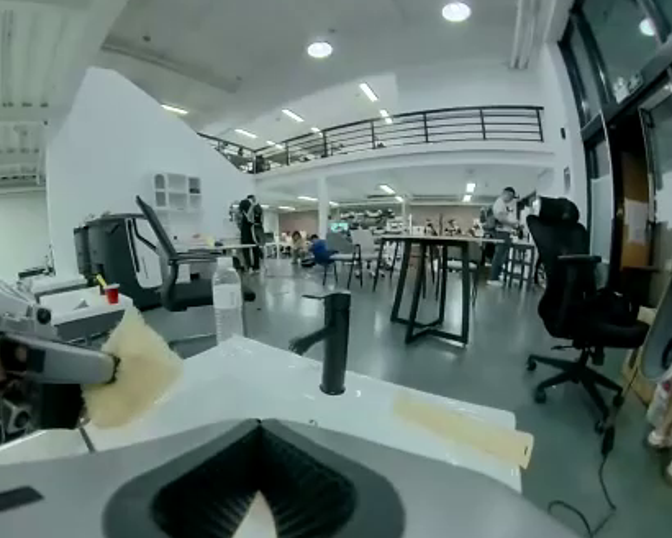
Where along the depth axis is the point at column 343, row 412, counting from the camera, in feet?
1.2 feet.
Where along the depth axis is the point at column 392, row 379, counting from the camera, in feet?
4.4 feet.
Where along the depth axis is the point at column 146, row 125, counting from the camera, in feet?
9.8 feet.
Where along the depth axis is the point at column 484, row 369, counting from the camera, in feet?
4.8 feet.
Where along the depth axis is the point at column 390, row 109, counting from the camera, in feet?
20.7 feet.
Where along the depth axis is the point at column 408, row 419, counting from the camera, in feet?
1.1 feet.
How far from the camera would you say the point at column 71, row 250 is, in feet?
I'd estimate 5.8 feet.
